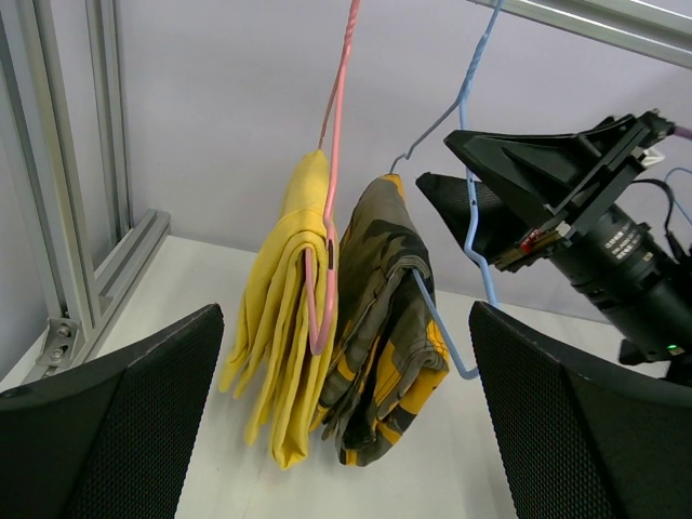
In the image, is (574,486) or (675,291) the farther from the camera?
(675,291)

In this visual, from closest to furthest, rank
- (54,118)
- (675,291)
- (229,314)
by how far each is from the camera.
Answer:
1. (675,291)
2. (54,118)
3. (229,314)

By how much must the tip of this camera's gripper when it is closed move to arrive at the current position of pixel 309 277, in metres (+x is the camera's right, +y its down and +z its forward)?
(-0.028, -0.007, 0.172)

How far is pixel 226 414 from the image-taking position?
525mm

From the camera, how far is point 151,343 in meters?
0.106

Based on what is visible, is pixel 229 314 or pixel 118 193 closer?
pixel 229 314

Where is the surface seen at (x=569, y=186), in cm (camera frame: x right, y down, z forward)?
(13.4, -4.7, 25.5)

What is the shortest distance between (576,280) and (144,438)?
28.6 cm

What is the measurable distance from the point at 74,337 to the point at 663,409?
595 millimetres

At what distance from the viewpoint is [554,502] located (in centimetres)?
8.9

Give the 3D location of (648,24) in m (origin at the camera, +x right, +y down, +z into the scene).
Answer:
(0.221, -0.177, 0.310)

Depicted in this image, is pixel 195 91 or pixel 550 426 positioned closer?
pixel 550 426

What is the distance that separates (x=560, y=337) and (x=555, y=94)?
0.446 metres

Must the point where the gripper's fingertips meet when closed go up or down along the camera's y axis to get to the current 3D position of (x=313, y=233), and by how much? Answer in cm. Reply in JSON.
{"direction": "up", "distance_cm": 4.1}

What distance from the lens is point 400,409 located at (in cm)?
37.6

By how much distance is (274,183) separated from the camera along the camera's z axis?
72.7 centimetres

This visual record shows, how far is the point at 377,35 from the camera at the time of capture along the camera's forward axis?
1.932 ft

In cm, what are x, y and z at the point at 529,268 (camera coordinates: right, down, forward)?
(35.1, 1.1, 82.4)

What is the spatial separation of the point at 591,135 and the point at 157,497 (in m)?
0.292

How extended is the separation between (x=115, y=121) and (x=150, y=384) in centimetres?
68.9

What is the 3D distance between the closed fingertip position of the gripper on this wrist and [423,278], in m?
0.193

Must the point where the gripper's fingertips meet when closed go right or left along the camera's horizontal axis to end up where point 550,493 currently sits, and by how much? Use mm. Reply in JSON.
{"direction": "right", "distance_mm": 45}

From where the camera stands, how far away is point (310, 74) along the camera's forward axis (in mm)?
623

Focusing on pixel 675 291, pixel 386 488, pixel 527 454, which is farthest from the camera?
pixel 386 488

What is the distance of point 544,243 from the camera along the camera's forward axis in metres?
0.269

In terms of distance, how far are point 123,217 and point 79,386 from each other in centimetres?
77.1

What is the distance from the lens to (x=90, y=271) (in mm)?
496
